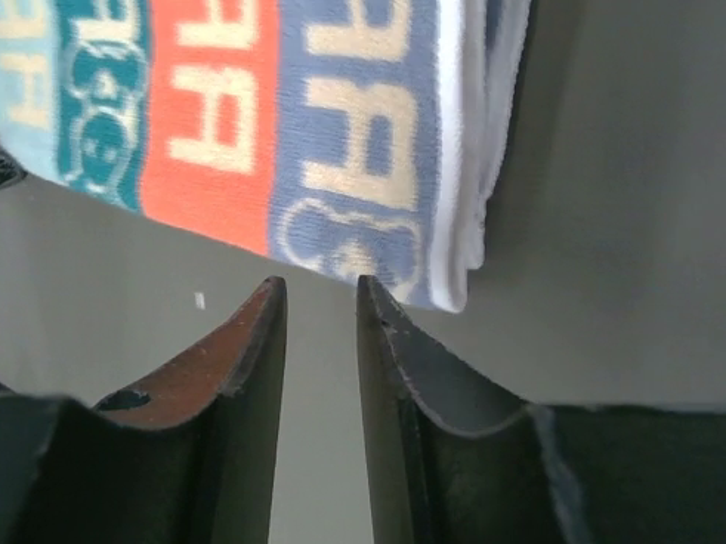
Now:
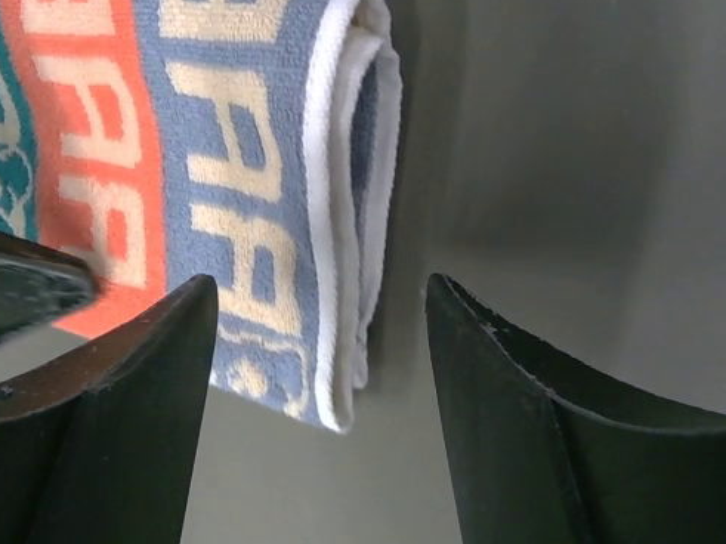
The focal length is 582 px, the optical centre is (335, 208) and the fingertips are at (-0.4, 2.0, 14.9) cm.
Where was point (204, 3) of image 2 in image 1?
out of view
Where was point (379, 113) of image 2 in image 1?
out of view
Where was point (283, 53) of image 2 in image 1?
out of view
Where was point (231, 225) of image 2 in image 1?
[348, 97]
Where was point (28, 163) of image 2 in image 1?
[145, 58]
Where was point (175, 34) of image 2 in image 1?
out of view
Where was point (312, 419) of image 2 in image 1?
[423, 298]
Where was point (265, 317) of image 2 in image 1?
[378, 192]
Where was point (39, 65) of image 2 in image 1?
out of view
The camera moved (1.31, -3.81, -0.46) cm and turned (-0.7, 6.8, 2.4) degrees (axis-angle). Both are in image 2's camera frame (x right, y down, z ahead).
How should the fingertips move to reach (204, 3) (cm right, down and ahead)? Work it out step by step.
In image 1: out of view, so can't triangulate
Depth by eye ≈ 14.6 cm
Right of the camera = (x - centre x) × depth / focal length = (204 - 335) × 14.6 / 582 = -3.3 cm
Down from the camera = (y - centre y) × depth / focal length = (3 - 208) × 14.6 / 582 = -5.1 cm
From the fingertips = (right, down, depth) - fingertips = (-3.3, -5.1, 14.6) - (-0.4, 2.0, 14.9) = (-2.9, -7.1, -0.3) cm
If I closed now, would that point be between the fingertips? no
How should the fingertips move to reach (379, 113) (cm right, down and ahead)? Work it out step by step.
In image 1: out of view, so can't triangulate
Depth by eye ≈ 14.8 cm
Right of the camera = (x - centre x) × depth / focal length = (379 - 335) × 14.8 / 582 = 1.1 cm
Down from the camera = (y - centre y) × depth / focal length = (113 - 208) × 14.8 / 582 = -2.4 cm
From the fingertips = (right, down, depth) - fingertips = (1.1, -2.4, 14.8) - (-0.4, 2.0, 14.9) = (1.5, -4.4, -0.1) cm
If I closed now, would that point be between the fingertips? no
